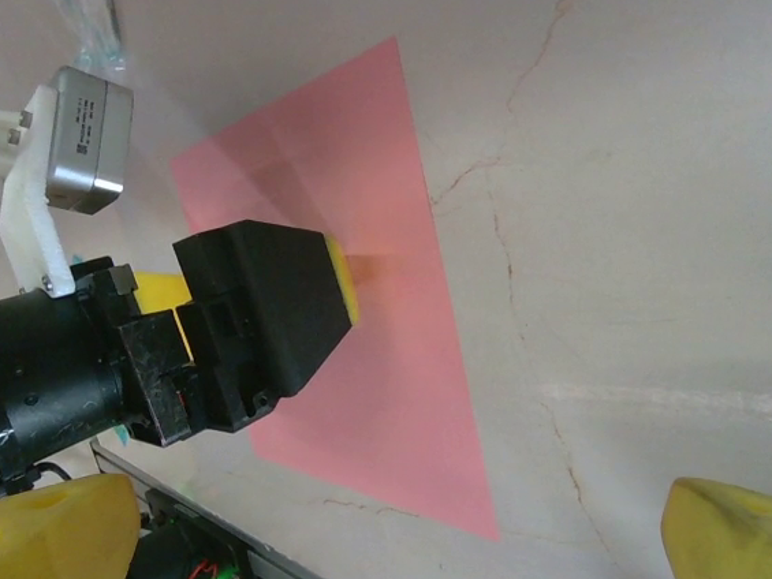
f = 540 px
What left-right shift would put the TCP in line with the pink paper at (324, 160)?
32mm to the left.
For the gripper to line up with the pink paper at (324, 160), what vertical move in the gripper's own frame is needed?
28mm up.
